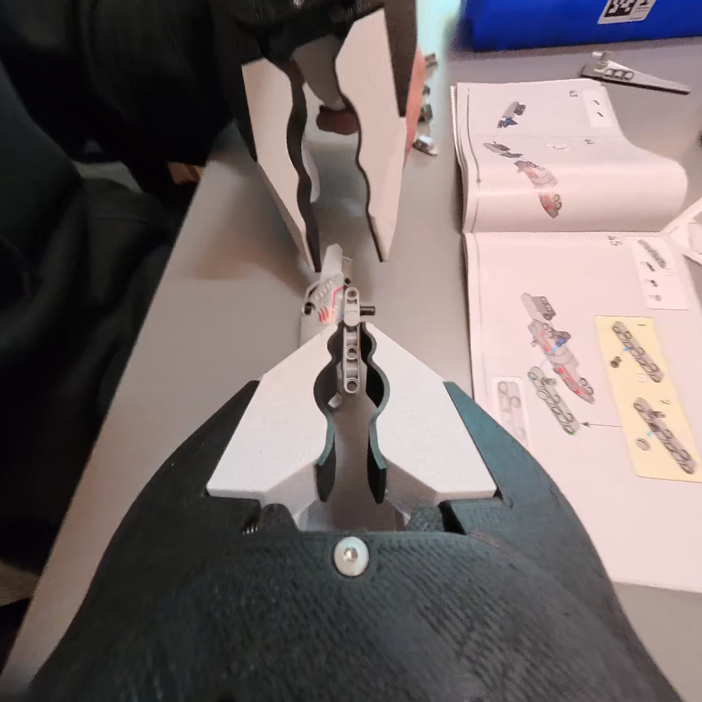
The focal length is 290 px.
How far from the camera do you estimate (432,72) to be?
30.3 centimetres

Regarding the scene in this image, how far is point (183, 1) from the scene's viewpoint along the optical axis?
20.0 centimetres

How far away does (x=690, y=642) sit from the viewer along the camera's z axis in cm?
11.5

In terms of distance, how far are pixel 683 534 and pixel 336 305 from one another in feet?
0.630

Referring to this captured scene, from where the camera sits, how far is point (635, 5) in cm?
26.9

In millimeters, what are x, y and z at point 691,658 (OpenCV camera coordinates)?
(131, 118, 113)

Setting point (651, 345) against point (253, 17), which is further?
point (651, 345)

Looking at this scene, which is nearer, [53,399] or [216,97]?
[53,399]

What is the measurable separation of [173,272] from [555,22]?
42.3 centimetres

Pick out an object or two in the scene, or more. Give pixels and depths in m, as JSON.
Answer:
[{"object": "short dark pin", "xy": [368, 309], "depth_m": 0.150}, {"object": "grey perforated beam", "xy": [351, 342], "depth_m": 0.142}]

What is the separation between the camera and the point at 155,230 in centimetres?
25.9

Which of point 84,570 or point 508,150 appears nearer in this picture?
point 84,570

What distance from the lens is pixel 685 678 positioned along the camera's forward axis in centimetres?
11.1

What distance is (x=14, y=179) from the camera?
0.184 meters

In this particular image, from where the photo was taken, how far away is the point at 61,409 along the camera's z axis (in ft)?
0.625

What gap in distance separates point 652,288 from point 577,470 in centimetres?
12.3

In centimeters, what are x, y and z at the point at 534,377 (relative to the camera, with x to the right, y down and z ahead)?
(10.2, 1.5, 16.3)

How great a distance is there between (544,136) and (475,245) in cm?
13.6
